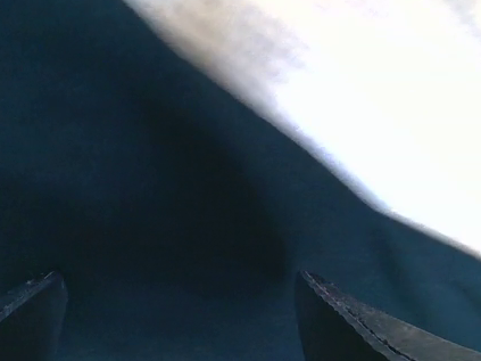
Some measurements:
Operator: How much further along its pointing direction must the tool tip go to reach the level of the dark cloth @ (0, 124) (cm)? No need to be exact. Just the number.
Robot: 3
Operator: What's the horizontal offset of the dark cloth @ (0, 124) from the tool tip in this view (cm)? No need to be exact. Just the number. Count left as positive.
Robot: 5
